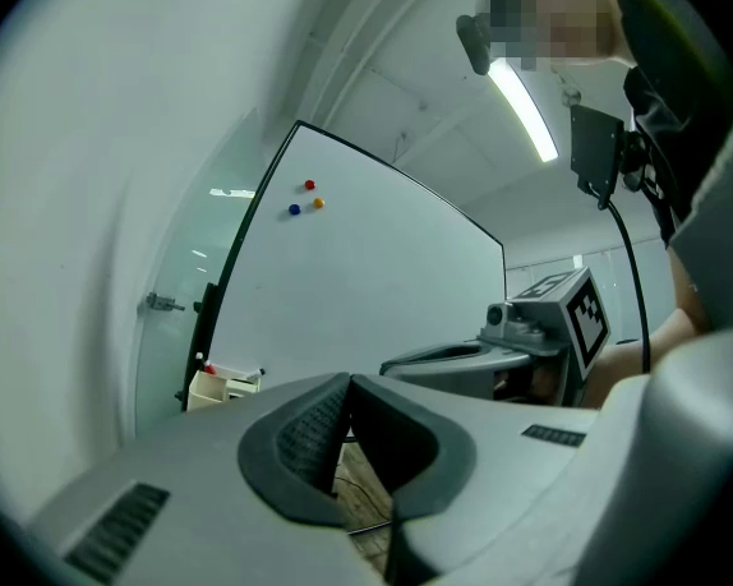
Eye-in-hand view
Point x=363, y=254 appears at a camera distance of 51.5 cm.
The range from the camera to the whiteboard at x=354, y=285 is 49.3 cm.
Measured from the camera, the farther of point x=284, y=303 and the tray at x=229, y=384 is point x=284, y=303.
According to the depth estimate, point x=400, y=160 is 233.9 cm from the camera.
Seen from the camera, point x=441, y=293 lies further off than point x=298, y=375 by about 24.8 cm.
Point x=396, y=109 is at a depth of 169.8 cm.
